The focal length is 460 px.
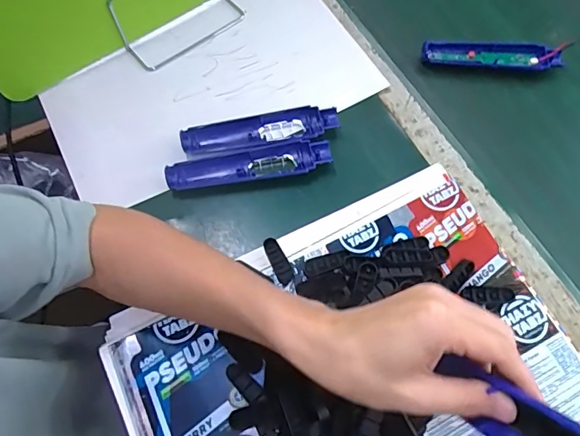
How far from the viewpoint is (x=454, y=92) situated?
0.568 meters

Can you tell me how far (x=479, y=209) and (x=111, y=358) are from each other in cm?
39.0

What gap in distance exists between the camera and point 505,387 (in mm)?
263

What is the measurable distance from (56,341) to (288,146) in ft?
0.966

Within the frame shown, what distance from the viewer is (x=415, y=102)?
53.8 centimetres

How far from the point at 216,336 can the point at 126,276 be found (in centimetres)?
10.2

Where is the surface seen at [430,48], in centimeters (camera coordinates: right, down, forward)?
(17.7, -21.3, 55.7)

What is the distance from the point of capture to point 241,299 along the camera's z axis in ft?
1.030

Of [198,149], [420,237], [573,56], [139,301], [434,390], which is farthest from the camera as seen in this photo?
[573,56]

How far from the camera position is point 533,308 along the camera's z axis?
0.424 meters

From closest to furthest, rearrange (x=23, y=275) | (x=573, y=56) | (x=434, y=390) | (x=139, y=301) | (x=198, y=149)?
1. (x=434, y=390)
2. (x=23, y=275)
3. (x=139, y=301)
4. (x=198, y=149)
5. (x=573, y=56)

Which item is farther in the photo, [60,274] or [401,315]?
[60,274]

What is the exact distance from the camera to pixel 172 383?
15.92 inches

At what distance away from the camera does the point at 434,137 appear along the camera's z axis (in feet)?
1.695

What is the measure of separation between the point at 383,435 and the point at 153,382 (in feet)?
0.647

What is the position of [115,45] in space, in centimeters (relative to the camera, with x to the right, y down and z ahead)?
(-22.2, -22.1, 58.8)

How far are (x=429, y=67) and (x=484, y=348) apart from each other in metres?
0.414

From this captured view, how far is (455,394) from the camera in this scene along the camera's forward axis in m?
0.267

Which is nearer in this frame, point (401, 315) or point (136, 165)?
point (401, 315)

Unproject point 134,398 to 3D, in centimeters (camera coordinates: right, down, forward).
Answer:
(-13.1, 15.2, 40.0)

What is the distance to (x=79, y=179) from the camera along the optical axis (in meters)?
0.511

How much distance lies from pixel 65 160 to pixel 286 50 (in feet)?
0.941
